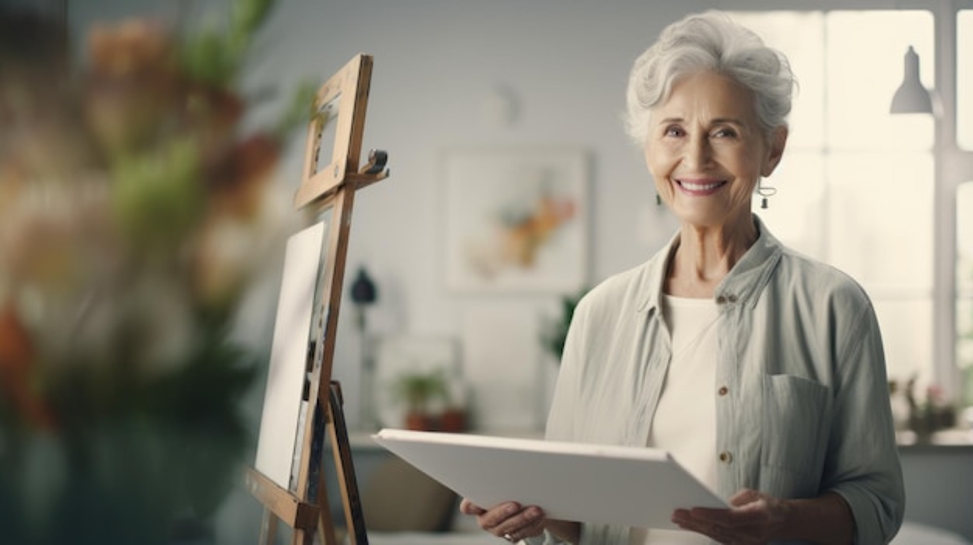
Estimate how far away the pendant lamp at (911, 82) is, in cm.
424.2
